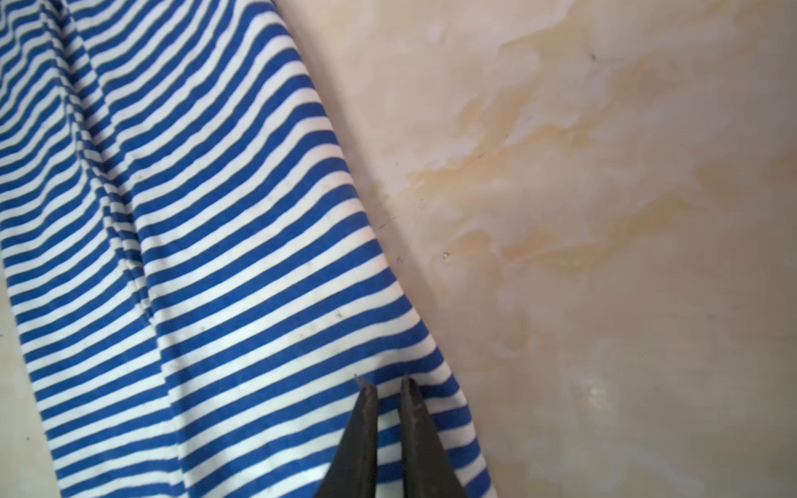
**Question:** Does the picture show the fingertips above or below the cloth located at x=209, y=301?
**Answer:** The fingertips appear below the cloth located at x=209, y=301 in the picture.

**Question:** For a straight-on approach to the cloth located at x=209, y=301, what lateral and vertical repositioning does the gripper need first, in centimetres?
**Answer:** 6.9cm left and 1.8cm up in the end effector's frame.

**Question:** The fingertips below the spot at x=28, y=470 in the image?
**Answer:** No.

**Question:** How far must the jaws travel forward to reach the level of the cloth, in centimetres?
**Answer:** 2.6cm ahead.

